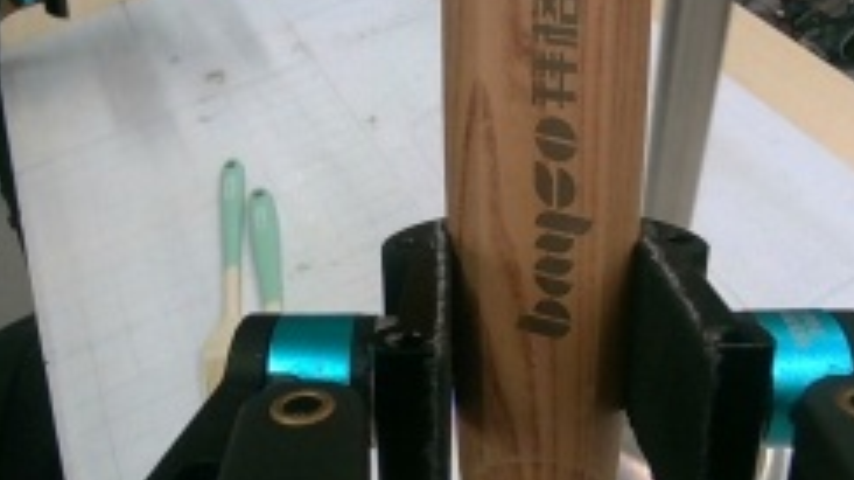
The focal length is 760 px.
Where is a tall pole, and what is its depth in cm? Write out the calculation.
Pixel: (705, 12)
Edges: (666, 23), (725, 32)
Size in the image = sqrt((725 - 666)**2 + (32 - 23)**2) = 60 px
True size ~ 1.6 cm
Depth = focal length * true size / size in the image = 760 * 1.6 / 60 = 20.3 cm
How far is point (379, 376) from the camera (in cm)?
7.5
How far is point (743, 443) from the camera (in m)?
0.07
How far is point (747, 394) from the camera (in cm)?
7.3
